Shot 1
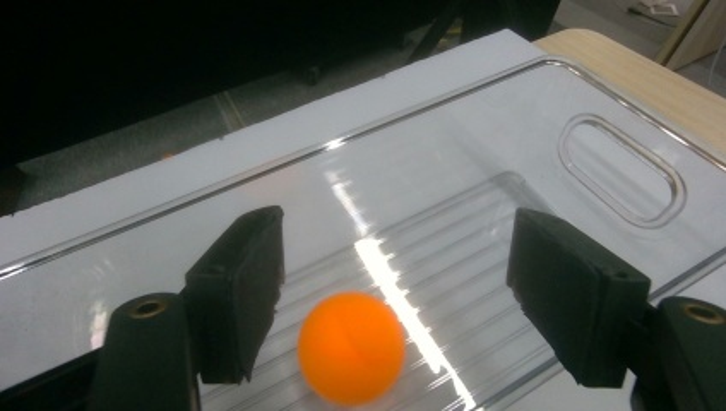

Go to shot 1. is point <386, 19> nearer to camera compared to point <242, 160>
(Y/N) N.
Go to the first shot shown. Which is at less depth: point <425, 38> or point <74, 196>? point <74, 196>
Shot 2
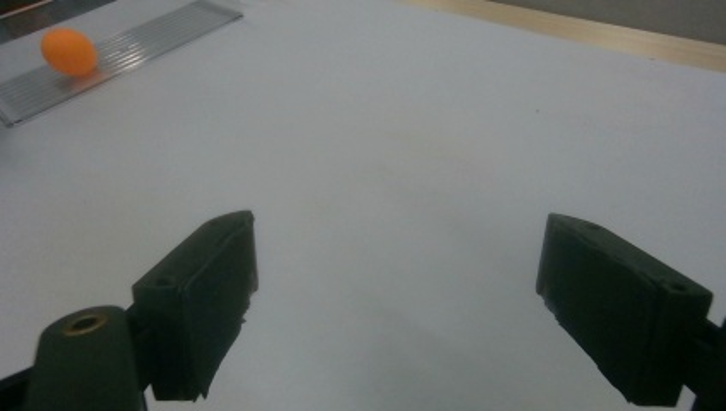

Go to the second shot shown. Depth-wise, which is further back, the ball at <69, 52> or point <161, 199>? ball at <69, 52>
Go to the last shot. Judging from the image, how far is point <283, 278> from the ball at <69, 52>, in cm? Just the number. 31.3
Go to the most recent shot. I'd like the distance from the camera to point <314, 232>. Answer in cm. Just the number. 21.4
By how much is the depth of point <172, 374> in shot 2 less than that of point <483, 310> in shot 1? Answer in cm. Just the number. 10.3
